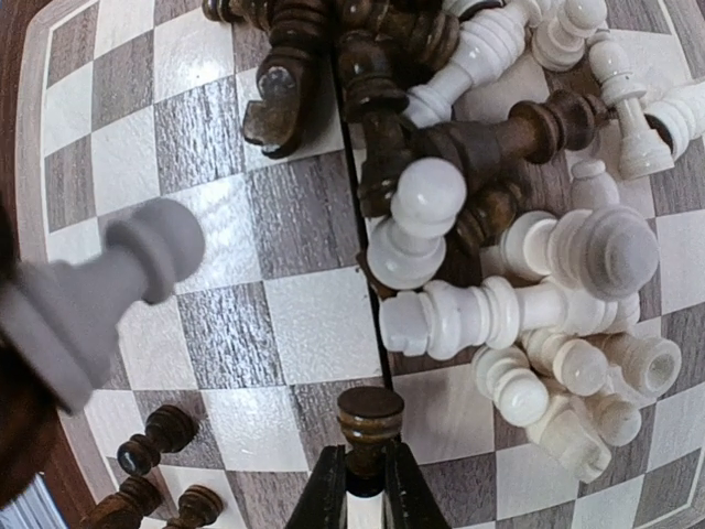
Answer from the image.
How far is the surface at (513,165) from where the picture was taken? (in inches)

approximately 3.4 in

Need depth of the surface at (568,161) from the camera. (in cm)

approximately 8.9 cm

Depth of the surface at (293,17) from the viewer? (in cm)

approximately 7.8 cm

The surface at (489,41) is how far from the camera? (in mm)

approximately 75 mm

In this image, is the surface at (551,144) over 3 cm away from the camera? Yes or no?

yes

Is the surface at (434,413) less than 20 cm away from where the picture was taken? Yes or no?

yes

